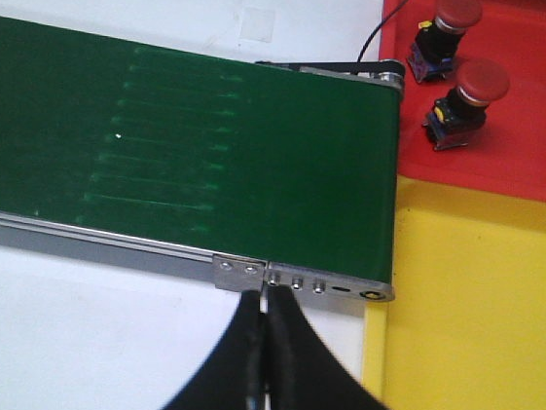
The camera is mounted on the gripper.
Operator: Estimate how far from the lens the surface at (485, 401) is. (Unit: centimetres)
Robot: ~33.4cm
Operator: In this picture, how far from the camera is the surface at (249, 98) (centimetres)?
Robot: ~33.8cm
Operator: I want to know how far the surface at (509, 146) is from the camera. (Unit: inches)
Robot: ~16.7in
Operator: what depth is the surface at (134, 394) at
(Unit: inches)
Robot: ~12.5in
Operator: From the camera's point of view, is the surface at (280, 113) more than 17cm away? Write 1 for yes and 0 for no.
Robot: 1
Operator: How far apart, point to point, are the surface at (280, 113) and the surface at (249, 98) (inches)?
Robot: ~1.0in
